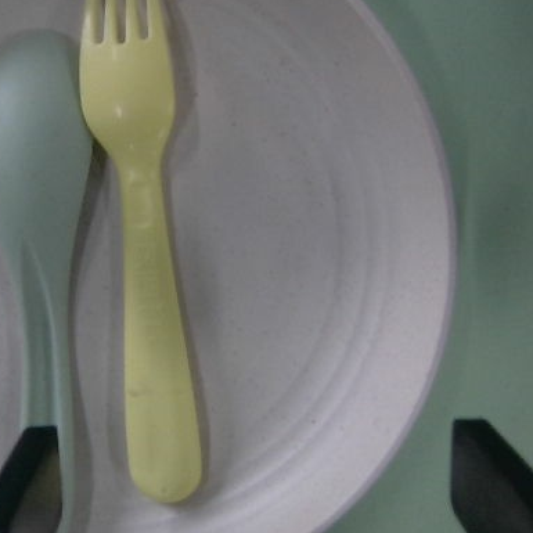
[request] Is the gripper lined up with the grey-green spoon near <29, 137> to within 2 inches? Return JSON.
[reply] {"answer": false}
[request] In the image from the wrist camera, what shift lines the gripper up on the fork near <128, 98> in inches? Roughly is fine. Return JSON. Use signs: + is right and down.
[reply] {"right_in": -1, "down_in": -3}
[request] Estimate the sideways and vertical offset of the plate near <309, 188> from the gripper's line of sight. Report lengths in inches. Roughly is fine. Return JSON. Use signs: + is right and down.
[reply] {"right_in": 1, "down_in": -2}
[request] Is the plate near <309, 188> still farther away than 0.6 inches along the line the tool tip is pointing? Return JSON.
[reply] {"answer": true}
